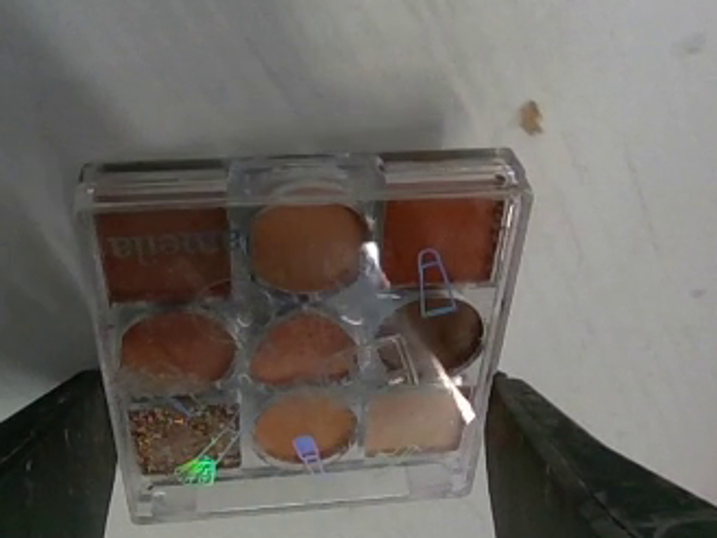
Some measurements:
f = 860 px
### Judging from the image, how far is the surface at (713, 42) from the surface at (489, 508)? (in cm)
around 12.8 centimeters

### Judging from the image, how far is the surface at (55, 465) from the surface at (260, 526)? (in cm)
around 9.2 centimeters

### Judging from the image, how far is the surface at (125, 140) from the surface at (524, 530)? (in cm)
around 7.7 centimeters

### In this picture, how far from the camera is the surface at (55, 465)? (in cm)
around 10.9 centimeters

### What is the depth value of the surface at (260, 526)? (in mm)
around 194 millimeters

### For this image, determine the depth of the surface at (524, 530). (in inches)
around 4.4 inches

